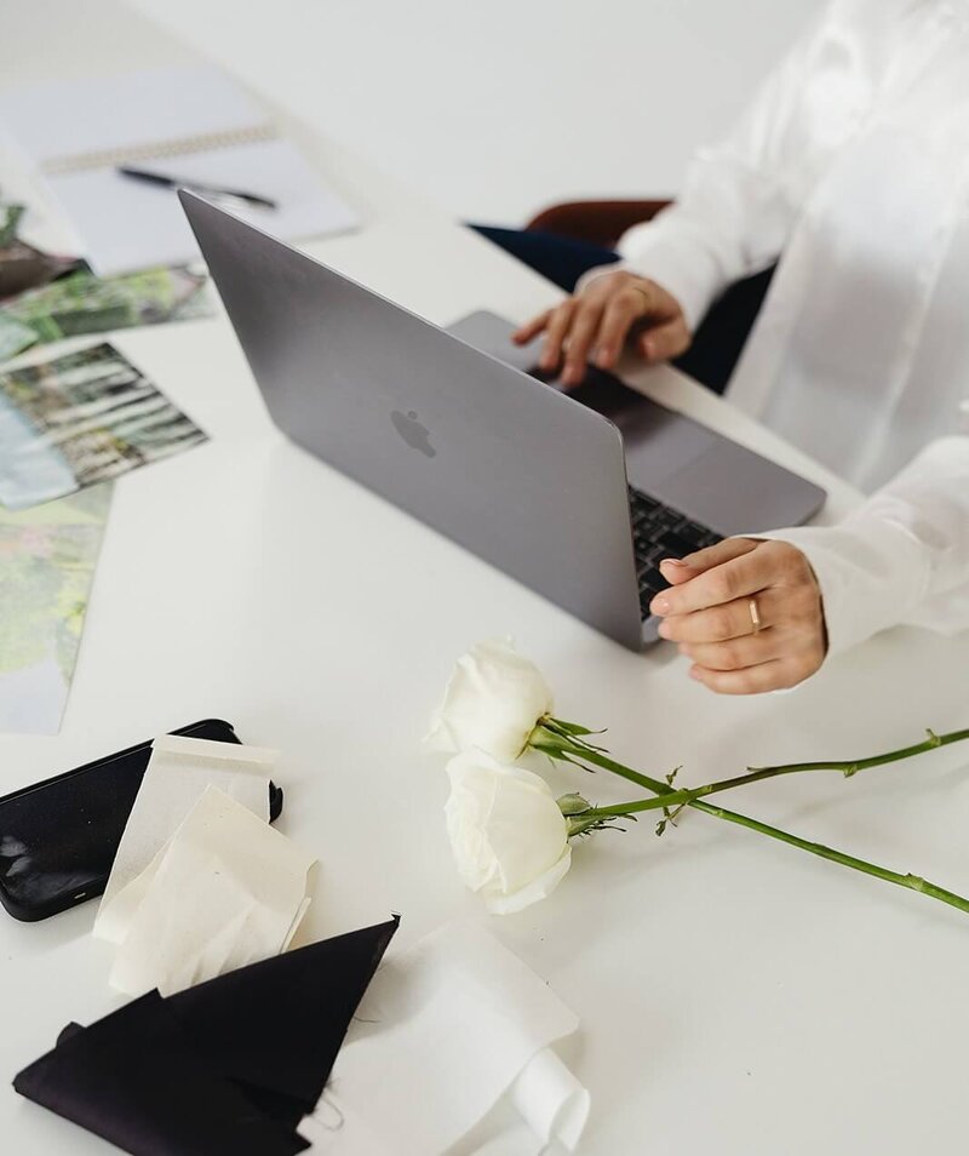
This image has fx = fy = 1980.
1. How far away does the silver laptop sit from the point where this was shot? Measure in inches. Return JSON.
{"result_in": 39.1}
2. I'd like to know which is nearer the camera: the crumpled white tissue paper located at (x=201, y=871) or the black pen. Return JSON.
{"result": "crumpled white tissue paper"}
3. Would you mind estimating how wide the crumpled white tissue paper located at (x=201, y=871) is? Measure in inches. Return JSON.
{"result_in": 3.5}
